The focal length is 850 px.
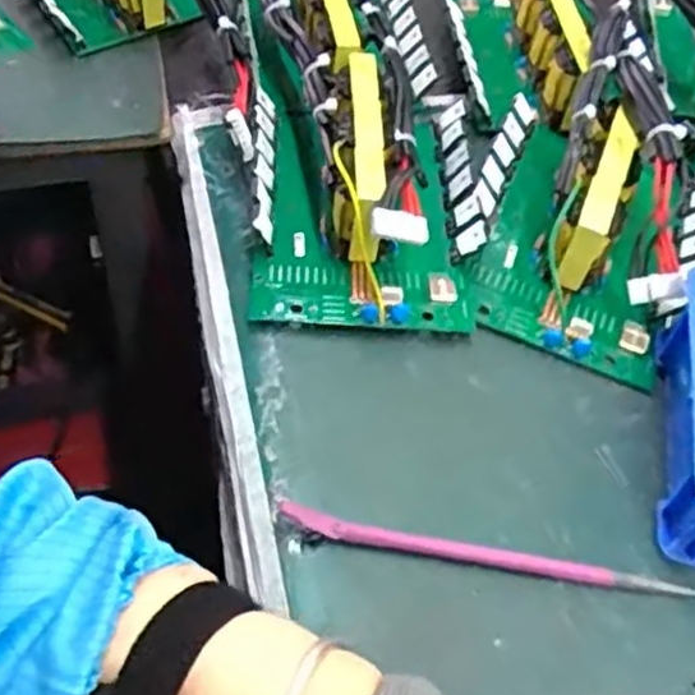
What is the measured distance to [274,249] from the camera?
488 millimetres

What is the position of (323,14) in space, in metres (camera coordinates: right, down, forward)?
(-0.016, -0.232, 0.576)

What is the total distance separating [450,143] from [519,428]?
20.1cm

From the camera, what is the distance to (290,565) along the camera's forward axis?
390mm

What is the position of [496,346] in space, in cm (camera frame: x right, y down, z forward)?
(8.3, -0.1, 47.5)

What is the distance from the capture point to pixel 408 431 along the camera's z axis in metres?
0.44

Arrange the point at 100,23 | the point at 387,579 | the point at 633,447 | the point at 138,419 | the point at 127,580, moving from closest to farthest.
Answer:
1. the point at 127,580
2. the point at 387,579
3. the point at 633,447
4. the point at 100,23
5. the point at 138,419

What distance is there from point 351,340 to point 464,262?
0.284 feet

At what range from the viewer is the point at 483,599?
397 mm

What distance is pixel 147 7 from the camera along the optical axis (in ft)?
1.96

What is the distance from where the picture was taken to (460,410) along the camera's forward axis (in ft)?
1.47

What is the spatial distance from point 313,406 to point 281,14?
1.013 feet

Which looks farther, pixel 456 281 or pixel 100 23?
pixel 100 23

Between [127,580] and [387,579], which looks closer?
[127,580]

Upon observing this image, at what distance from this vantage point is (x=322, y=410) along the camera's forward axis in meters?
0.44

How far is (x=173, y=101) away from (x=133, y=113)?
35mm

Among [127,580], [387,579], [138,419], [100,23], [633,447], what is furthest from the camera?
[138,419]

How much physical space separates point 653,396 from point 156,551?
0.29 metres

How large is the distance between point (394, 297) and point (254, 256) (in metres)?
0.09

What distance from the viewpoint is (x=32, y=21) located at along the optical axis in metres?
0.61

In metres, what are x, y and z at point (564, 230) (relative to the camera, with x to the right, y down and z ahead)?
(0.121, -0.066, 0.474)

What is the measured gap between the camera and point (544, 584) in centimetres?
39.8

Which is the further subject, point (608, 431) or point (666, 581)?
point (608, 431)
